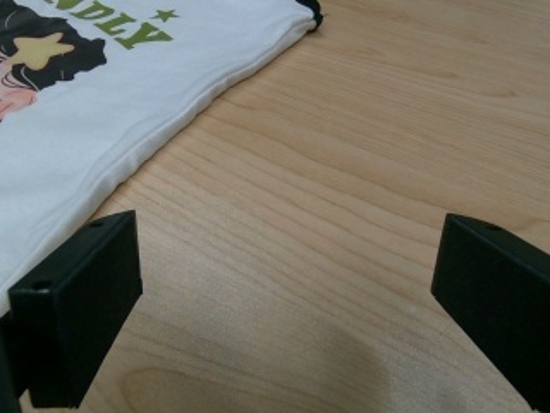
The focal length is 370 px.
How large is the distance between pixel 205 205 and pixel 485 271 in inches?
3.80

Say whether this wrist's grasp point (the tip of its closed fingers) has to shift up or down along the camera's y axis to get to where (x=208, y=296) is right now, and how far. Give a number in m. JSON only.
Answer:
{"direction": "down", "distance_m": 0.023}

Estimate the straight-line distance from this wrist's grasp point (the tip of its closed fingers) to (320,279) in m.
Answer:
0.029

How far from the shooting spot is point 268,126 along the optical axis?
180mm

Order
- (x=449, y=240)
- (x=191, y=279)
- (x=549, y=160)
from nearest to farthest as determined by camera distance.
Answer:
1. (x=449, y=240)
2. (x=191, y=279)
3. (x=549, y=160)

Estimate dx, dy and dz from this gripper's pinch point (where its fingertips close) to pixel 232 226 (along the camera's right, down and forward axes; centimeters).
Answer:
(-1.8, 0.1, 2.7)

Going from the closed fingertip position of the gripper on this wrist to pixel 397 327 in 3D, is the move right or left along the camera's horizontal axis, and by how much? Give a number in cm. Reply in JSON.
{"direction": "right", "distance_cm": 3.7}

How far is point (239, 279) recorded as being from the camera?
126mm

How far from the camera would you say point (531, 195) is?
0.168 meters

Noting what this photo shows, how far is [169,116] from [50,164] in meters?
0.054

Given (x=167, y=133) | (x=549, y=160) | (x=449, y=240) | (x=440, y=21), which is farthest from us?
(x=440, y=21)

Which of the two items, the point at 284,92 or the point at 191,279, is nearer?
the point at 191,279

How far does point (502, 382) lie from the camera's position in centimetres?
11.5

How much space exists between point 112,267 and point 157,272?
49 millimetres

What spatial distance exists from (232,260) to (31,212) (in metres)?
0.074

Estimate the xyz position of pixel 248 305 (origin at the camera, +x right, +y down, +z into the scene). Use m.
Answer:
(-0.009, 0.032, 0.121)

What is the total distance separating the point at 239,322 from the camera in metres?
0.117

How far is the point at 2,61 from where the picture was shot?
7.40 inches

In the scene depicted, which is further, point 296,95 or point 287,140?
point 296,95

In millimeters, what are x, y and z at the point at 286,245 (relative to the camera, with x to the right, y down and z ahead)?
(4, 14, 137)

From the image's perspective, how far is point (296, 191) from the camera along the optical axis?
0.507ft

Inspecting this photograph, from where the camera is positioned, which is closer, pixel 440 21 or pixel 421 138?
pixel 421 138

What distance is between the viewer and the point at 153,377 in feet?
0.339

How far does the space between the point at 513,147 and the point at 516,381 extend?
148mm

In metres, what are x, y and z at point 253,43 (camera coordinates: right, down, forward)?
(-0.013, -0.095, 0.218)

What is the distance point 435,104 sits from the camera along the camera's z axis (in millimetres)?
207

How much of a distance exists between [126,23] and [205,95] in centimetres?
9.5
